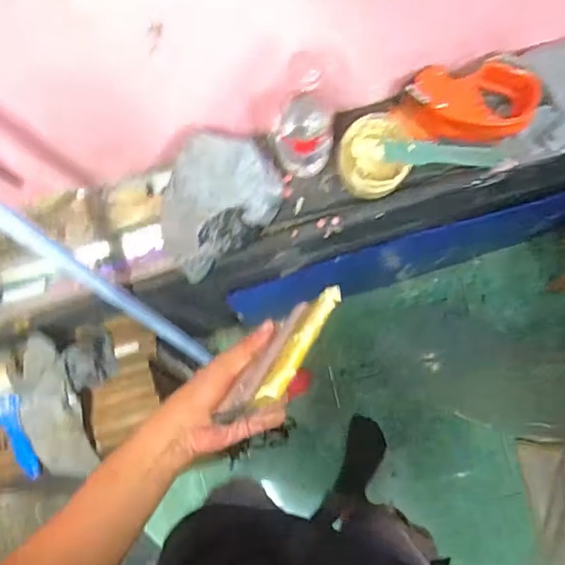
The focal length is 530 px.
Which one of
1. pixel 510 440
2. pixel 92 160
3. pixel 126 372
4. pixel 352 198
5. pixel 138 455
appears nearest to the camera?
pixel 138 455

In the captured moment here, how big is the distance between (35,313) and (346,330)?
87.2 centimetres

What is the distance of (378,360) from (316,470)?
1.147 feet

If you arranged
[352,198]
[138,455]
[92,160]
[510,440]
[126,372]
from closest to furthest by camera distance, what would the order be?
[138,455], [352,198], [92,160], [126,372], [510,440]

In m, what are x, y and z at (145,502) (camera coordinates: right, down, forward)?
(-0.119, 0.192, 0.435)

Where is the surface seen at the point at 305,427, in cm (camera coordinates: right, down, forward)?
(6.6, 40.9, 143.2)

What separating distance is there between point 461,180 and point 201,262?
1.219 feet

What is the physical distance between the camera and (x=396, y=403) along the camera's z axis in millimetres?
1450

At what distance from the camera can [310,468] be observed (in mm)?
1413

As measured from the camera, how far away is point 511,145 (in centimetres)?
76.1

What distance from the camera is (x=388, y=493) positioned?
1.425 meters

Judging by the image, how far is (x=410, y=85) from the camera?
2.319 ft

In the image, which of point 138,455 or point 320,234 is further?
point 320,234

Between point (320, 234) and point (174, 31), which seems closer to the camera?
point (174, 31)

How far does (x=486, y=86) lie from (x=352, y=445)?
3.154 feet

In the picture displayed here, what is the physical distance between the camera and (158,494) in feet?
1.461

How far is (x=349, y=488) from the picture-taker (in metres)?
1.382

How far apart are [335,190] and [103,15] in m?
0.344

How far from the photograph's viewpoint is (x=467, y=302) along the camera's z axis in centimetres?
145.1

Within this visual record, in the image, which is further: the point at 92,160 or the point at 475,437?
the point at 475,437

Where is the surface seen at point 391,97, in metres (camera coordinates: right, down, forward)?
(0.137, -0.222, 0.727)

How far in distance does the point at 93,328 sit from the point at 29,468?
0.880 feet

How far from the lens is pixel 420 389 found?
1.443m
